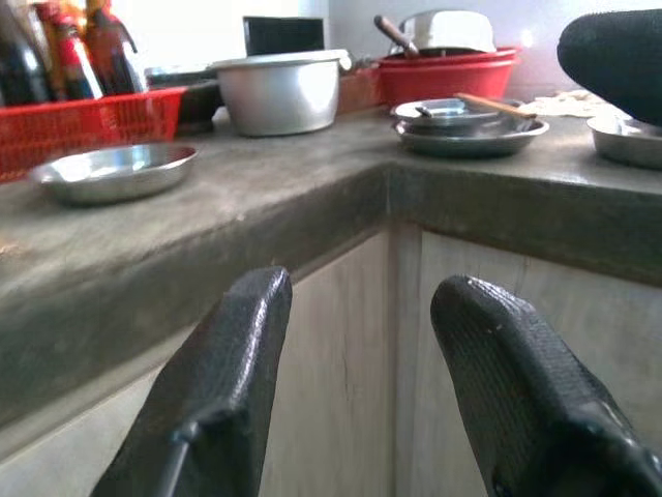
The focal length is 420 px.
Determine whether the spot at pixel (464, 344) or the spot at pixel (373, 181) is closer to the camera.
the spot at pixel (464, 344)

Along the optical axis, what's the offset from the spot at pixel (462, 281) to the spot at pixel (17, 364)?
15.2 centimetres

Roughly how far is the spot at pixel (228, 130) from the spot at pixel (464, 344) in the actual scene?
77.6 centimetres

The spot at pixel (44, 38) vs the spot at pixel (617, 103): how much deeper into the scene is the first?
11.5 centimetres

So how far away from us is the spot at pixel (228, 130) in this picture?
78.8 centimetres

